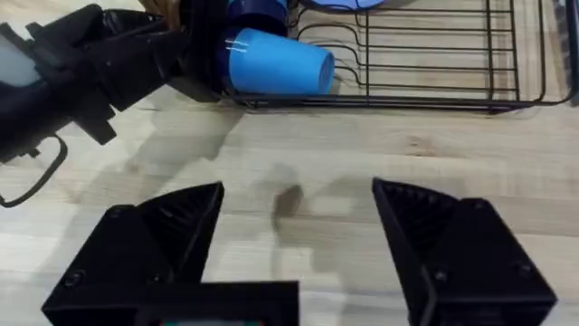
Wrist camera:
Measured from the camera, the light-blue plastic cup at pixel <268, 64> is 36 centimetres away.
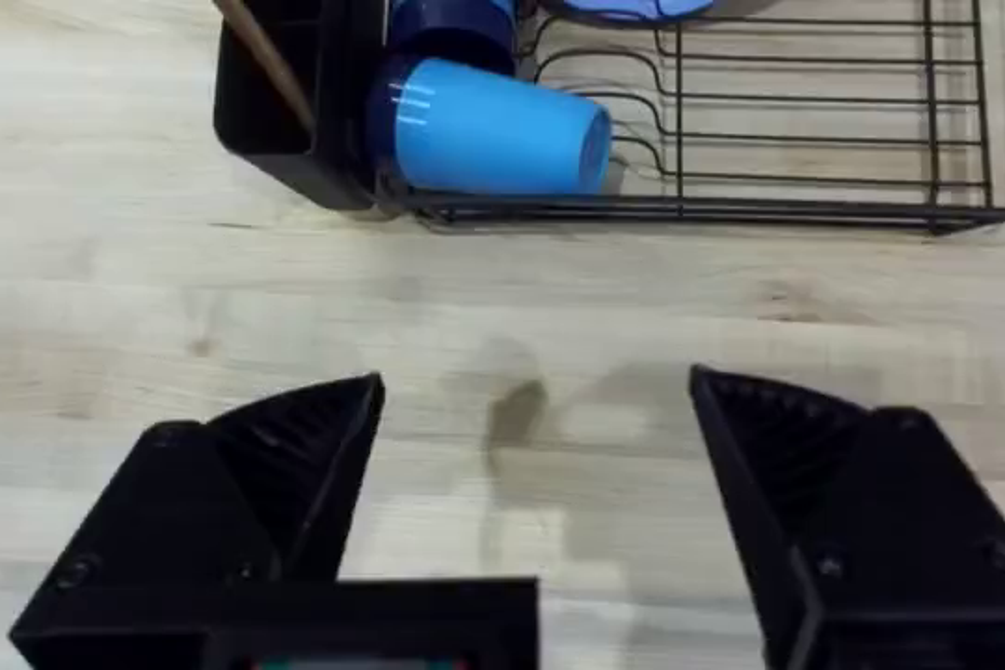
Measured from the camera, the light-blue plastic cup at pixel <479, 133> is 36 centimetres away.
